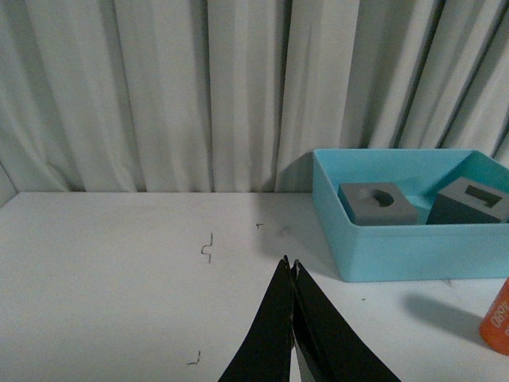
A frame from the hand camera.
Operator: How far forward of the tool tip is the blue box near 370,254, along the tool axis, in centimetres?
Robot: Approximately 23.7 cm
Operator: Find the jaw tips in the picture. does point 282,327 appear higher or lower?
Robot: Lower
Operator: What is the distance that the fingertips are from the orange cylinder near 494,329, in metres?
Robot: Approximately 0.381 m
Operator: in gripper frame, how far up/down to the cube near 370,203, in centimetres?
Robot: Down by 18.0 cm
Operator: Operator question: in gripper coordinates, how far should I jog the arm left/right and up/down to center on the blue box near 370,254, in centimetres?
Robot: Right by 14.0 cm and down by 19.9 cm
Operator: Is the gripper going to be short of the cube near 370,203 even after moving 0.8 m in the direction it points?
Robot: No
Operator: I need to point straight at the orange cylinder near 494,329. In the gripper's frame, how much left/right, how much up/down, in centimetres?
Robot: Right by 25.9 cm and down by 23.6 cm
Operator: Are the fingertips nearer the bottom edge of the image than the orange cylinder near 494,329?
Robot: No
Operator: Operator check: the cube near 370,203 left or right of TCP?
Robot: Right
